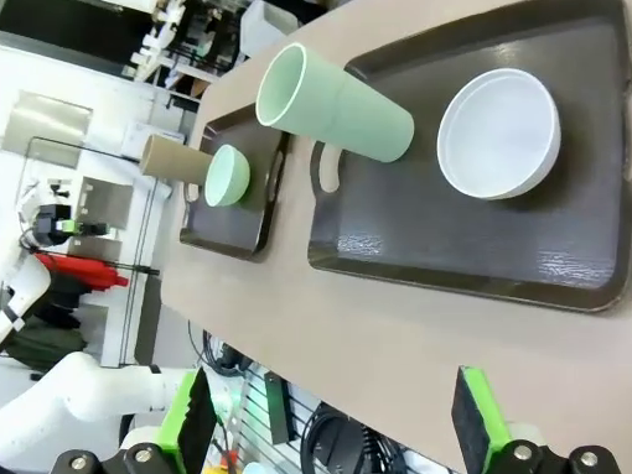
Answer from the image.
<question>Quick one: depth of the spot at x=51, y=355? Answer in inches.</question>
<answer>131.5 in</answer>
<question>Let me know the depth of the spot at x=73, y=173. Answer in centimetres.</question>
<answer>351.2 cm</answer>
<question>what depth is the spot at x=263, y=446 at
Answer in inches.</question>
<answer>34.1 in</answer>
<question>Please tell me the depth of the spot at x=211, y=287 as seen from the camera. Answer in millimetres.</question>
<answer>871 mm</answer>
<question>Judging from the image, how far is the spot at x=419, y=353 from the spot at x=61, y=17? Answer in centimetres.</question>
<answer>416.0 cm</answer>
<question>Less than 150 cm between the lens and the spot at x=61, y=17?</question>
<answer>No</answer>
